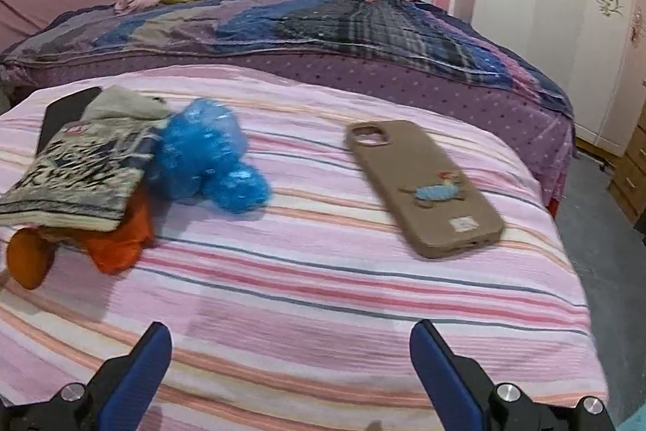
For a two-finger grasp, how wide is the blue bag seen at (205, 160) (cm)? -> about 6.4 centimetres
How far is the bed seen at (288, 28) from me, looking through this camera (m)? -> about 0.753 metres
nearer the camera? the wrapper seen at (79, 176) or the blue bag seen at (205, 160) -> the wrapper
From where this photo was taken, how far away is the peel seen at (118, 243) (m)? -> about 0.170 metres
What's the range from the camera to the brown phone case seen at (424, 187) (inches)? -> about 8.6 inches
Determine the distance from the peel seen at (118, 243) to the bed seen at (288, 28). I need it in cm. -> about 78.7 centimetres
